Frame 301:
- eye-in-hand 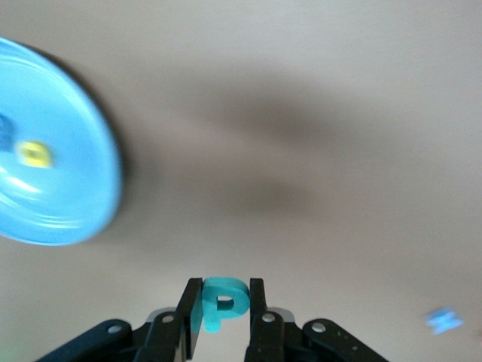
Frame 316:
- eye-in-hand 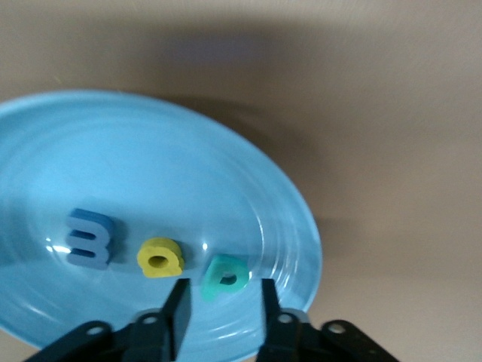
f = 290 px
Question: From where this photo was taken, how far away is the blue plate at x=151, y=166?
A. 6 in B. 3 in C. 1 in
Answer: A

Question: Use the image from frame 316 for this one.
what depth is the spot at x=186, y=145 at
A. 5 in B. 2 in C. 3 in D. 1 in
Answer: A

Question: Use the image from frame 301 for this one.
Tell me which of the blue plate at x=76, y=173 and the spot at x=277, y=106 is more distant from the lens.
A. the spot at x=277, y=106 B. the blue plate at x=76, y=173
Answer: B

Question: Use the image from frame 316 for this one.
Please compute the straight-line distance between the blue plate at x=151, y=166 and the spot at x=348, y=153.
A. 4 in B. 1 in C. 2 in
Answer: A

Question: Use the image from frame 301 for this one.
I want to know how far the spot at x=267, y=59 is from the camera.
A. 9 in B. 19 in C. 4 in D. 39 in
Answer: A

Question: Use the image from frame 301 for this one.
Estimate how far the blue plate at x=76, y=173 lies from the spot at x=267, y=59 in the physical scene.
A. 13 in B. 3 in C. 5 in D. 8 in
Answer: D

